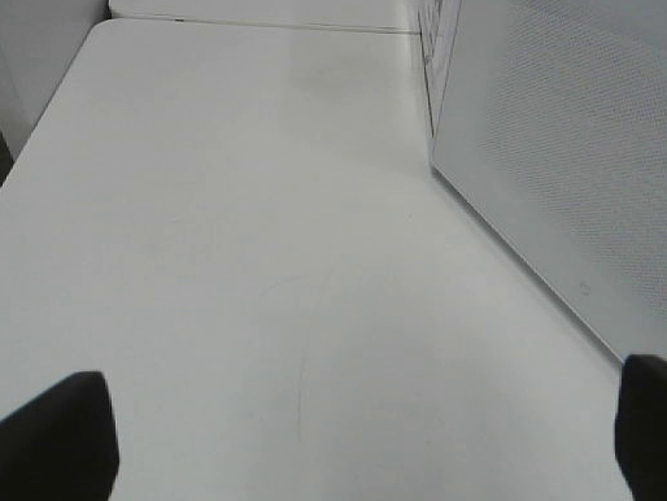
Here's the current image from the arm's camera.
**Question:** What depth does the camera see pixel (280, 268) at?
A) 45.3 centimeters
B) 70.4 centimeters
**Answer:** A) 45.3 centimeters

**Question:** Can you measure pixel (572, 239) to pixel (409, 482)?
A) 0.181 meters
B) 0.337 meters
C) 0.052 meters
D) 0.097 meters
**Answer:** A) 0.181 meters

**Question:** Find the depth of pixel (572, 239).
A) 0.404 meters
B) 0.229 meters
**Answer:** A) 0.404 meters

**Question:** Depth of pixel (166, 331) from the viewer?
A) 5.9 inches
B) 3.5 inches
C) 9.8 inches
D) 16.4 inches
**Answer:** D) 16.4 inches

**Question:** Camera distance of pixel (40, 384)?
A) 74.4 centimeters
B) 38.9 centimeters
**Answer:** B) 38.9 centimeters

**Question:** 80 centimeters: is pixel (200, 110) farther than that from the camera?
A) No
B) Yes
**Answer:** A) No

